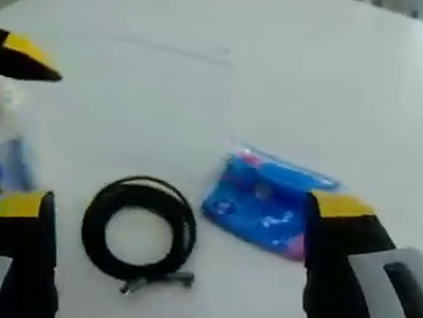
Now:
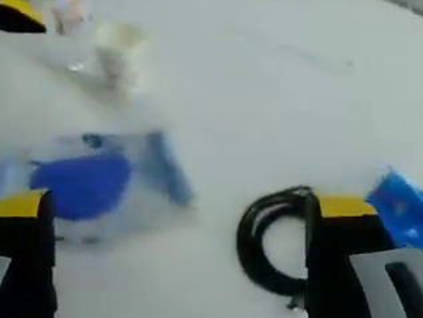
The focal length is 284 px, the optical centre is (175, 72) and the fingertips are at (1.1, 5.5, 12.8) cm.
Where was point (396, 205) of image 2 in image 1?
[257, 189]
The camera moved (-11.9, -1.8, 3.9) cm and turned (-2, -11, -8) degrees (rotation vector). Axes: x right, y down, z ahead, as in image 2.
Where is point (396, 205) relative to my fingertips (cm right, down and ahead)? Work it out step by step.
Same point in image 1: (257, 189)
Lens distortion: too large to triangulate
Depth ≈ 20.4 cm
Right of the camera ≈ 23.1 cm
Down from the camera ≈ 13.8 cm
Offset = (right, down, depth) − fingertips = (23.1, 13.8, 20.4) − (1.1, 5.5, 12.8) = (22.0, 8.3, 7.6) cm
Between the fingers? no
